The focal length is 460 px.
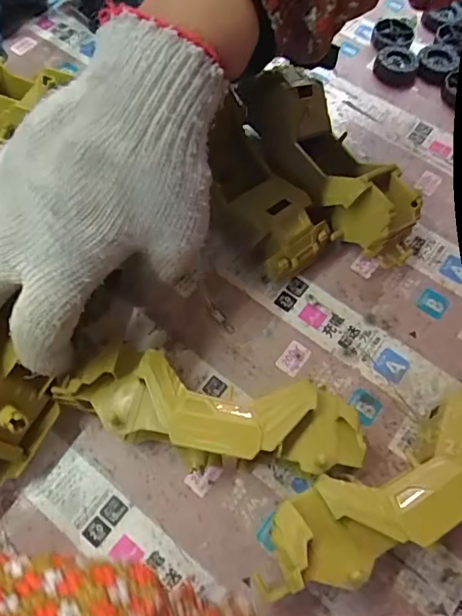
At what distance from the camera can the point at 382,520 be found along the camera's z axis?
0.228 meters

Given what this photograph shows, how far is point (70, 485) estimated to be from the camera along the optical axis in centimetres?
28.5

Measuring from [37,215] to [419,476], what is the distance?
0.229 meters

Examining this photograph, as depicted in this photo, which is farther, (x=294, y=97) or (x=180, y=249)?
(x=294, y=97)

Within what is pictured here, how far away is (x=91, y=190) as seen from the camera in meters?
0.214

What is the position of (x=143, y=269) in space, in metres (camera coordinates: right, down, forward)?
(-0.049, -0.022, 0.261)

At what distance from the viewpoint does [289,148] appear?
33.6 cm

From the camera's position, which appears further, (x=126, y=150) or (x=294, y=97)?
(x=294, y=97)

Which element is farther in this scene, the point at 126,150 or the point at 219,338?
the point at 219,338

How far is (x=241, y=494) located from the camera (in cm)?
28.5

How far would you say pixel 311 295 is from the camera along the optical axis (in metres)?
0.339

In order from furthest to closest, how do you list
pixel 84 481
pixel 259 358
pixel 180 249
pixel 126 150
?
1. pixel 259 358
2. pixel 84 481
3. pixel 180 249
4. pixel 126 150

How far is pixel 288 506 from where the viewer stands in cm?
23.7

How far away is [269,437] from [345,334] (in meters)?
0.114

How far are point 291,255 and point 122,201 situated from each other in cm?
13.3

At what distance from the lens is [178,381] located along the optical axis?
26.2cm

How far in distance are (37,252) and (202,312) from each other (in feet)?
0.446

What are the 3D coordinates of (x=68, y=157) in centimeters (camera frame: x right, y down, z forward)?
(-7.4, -6.9, 21.3)

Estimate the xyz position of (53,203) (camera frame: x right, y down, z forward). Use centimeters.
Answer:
(-8.2, -4.8, 21.4)

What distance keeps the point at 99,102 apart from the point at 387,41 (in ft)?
1.112

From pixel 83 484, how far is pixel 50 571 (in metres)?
0.122

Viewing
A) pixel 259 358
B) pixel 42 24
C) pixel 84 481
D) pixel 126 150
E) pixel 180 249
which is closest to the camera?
pixel 126 150

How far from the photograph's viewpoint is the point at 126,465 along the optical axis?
0.290m
